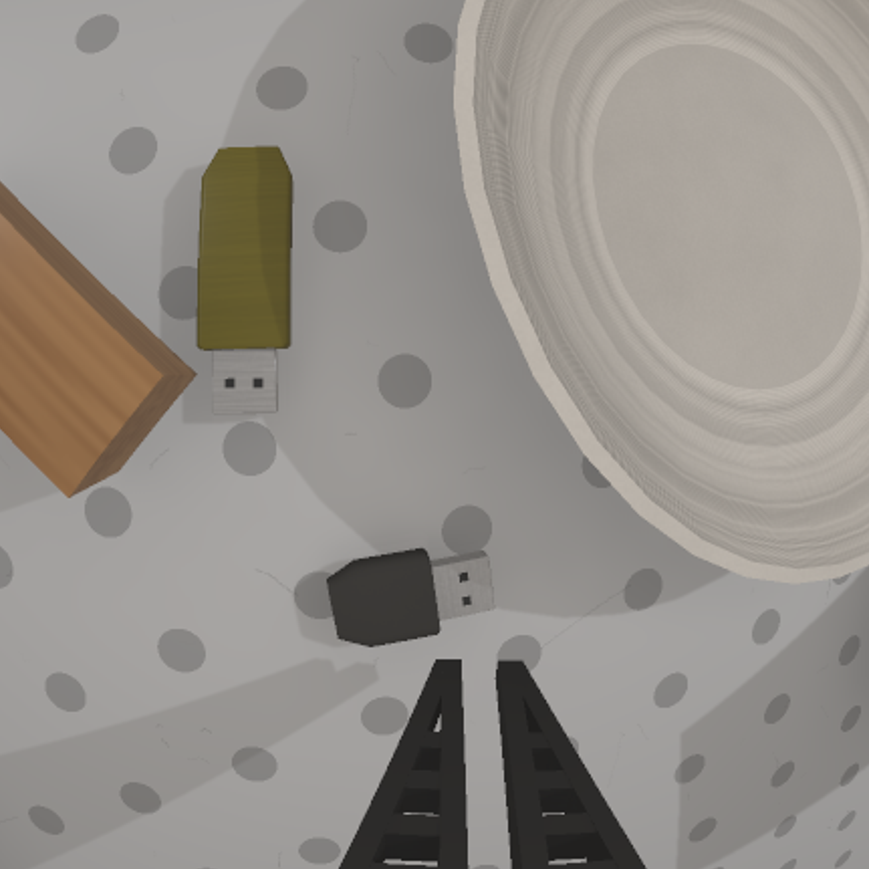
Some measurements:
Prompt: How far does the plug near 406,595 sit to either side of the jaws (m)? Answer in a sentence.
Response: The side offset from the fingertips to the plug near 406,595 works out to 0.014 meters to the left.

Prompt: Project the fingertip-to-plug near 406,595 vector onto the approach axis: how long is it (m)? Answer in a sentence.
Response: The gripper's remaining advance to be level with the plug near 406,595 is 0.013 meters.

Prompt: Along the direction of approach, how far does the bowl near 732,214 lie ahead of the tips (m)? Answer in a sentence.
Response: The forward offset of the bowl near 732,214 from the gripper's fingertips along the approach axis is 0.048 meters.

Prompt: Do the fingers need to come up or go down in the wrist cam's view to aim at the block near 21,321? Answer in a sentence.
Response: In the camera picture, the jaws need to travel toward the block near 21,321 by going up.

